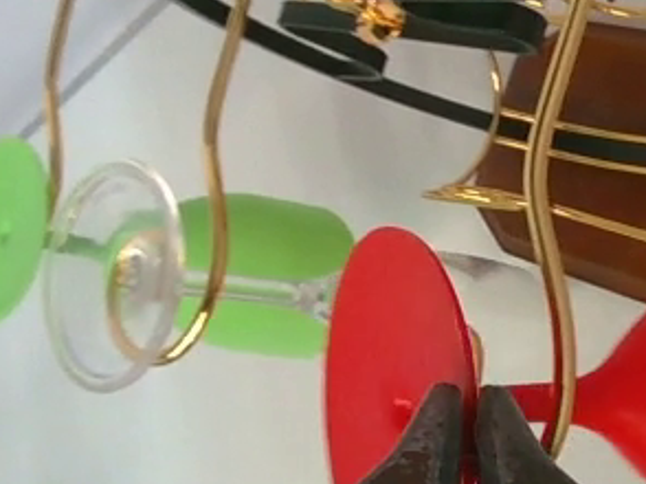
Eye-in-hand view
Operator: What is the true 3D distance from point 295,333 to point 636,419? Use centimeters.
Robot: Best guess: 26.1 cm.
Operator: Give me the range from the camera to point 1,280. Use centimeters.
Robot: Somewhere near 36.1 cm.
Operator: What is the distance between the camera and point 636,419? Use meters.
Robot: The camera is 0.175 m from point 636,419.
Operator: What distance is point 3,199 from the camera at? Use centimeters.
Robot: I'd say 36.5 cm.
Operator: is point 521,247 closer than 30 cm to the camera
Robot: No
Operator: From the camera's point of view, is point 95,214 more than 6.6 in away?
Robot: Yes
